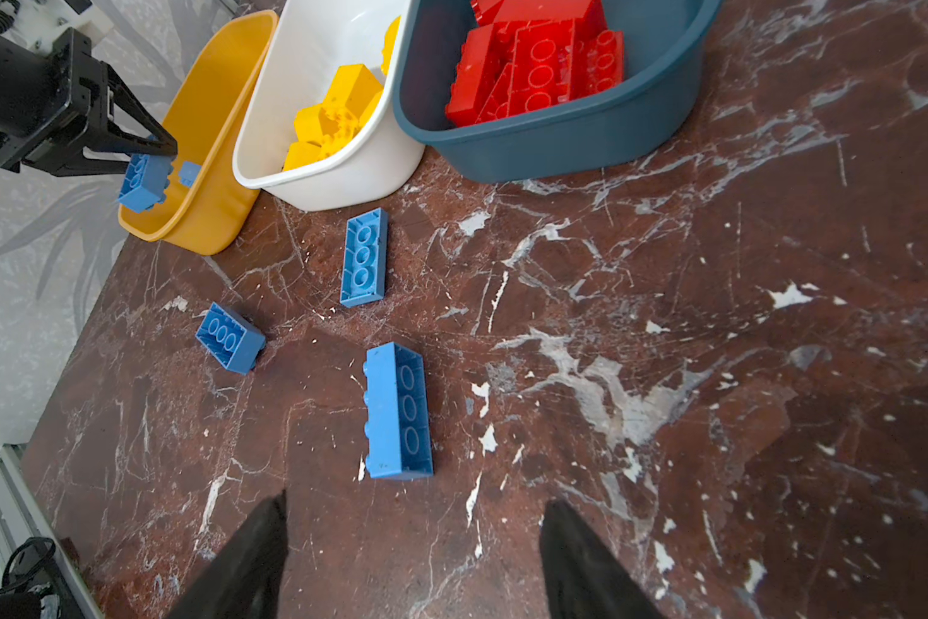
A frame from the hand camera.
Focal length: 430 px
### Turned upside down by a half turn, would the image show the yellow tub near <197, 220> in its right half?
yes

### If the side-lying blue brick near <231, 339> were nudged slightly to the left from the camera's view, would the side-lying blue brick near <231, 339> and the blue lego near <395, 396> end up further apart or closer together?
further apart

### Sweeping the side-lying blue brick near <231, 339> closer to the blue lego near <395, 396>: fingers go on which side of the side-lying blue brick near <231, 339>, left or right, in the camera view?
left

